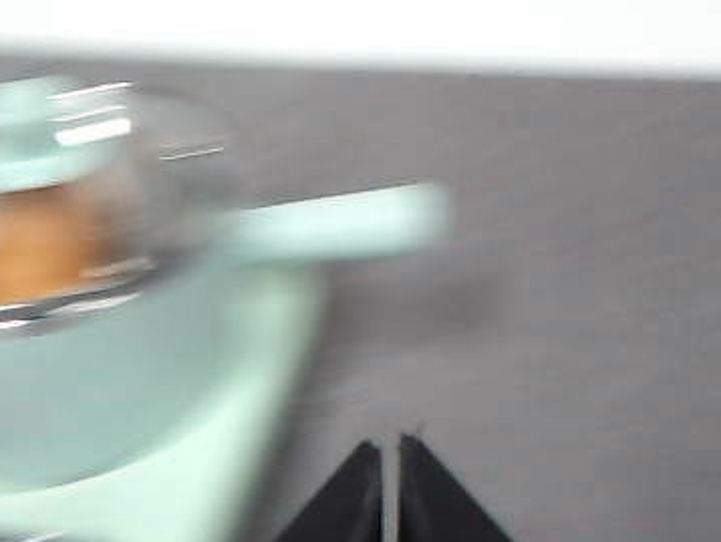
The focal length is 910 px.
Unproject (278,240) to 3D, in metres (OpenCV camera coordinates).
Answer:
(-0.035, -0.013, 0.395)

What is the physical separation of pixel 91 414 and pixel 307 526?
275mm

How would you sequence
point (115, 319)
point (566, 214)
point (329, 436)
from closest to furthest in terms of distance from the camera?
point (115, 319) < point (329, 436) < point (566, 214)

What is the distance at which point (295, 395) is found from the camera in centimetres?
47.6

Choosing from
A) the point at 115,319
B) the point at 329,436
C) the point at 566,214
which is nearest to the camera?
the point at 115,319

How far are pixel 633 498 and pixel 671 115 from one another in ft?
1.17

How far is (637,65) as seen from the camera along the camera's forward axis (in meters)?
0.73

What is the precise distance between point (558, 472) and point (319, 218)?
6.55 inches

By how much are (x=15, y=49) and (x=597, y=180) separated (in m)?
0.52

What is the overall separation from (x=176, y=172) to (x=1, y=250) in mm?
76

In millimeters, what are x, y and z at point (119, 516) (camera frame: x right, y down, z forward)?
(-93, 95, 356)

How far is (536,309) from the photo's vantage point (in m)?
0.52

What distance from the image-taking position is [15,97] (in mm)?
348

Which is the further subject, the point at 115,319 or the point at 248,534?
the point at 248,534

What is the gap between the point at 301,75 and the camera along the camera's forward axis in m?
0.74

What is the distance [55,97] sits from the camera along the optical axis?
351 mm

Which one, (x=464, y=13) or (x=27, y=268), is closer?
(x=27, y=268)

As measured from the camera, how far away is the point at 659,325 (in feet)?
1.65

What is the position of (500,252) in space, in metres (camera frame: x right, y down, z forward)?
(0.087, -0.011, 0.561)

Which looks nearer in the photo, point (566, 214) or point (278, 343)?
point (278, 343)

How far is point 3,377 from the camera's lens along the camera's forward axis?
33.3 centimetres

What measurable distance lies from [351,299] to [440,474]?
1.386ft

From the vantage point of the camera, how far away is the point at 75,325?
0.33 meters
